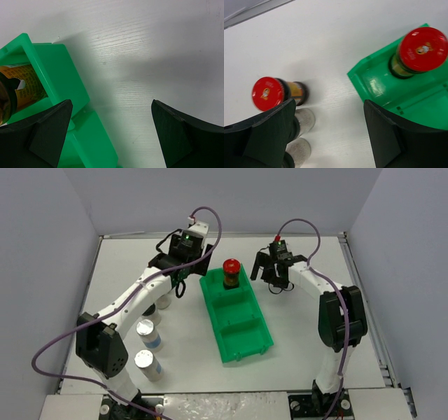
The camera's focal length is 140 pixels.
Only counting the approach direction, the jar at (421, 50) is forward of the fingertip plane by 84 millimeters.
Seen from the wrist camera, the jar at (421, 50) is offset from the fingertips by 132 millimeters to the right.
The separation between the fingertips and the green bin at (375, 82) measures 217 millimeters.
